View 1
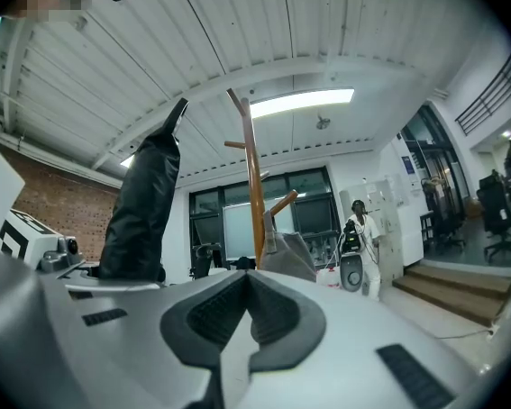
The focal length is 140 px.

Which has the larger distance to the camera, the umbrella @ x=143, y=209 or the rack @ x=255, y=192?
the rack
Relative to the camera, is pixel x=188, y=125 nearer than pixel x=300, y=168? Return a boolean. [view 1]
true
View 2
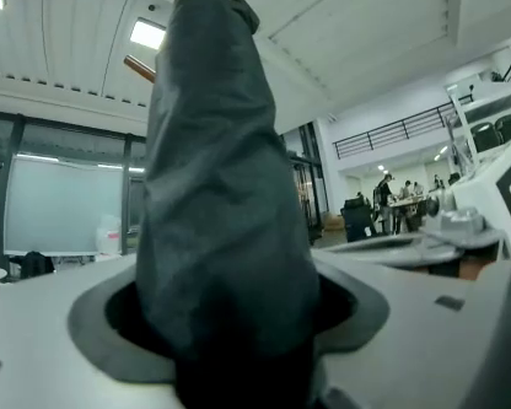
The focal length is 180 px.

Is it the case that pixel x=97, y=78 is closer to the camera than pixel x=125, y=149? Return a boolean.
true
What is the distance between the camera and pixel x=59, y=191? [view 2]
1.55 meters
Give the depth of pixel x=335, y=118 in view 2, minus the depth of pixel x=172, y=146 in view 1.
7.00 meters
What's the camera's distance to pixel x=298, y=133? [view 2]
6.35 meters
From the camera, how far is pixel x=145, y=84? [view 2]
1.58 meters
